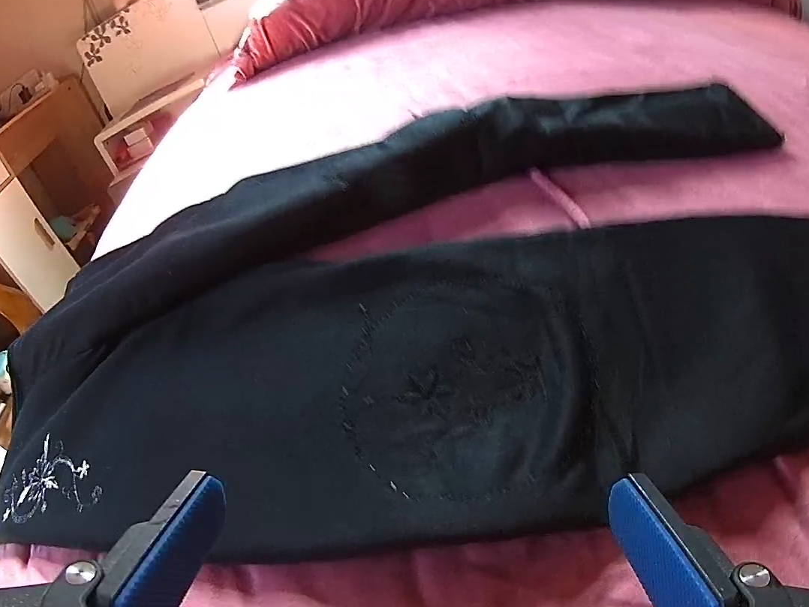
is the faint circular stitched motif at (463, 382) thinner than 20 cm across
yes
